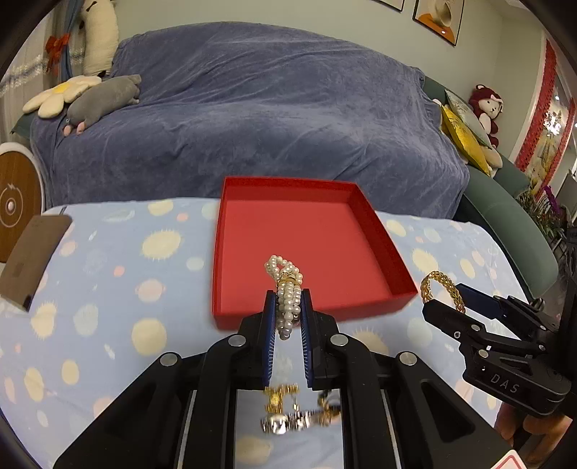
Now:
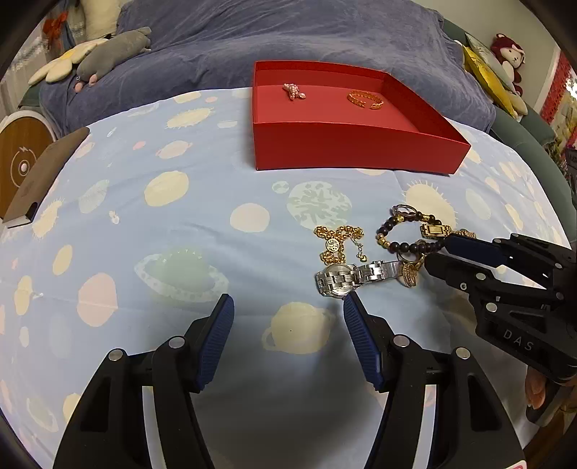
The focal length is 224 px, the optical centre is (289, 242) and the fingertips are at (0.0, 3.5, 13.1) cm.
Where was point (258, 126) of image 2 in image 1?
[219, 316]
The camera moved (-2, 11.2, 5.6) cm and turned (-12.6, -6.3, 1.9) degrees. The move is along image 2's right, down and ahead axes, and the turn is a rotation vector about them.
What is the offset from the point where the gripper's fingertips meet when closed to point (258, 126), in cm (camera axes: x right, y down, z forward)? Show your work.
Same point in image 1: (219, 316)
Lens distortion: too large to triangulate
Estimated depth ~ 15.3 cm
Right of the camera ~ -2.4 cm
Down from the camera ~ -8.9 cm
Offset = (right, down, depth) - fingertips = (-2.4, -8.9, 15.3) - (0.0, 3.5, 13.1) = (-2.4, -12.4, 2.2) cm
Between the fingers? no
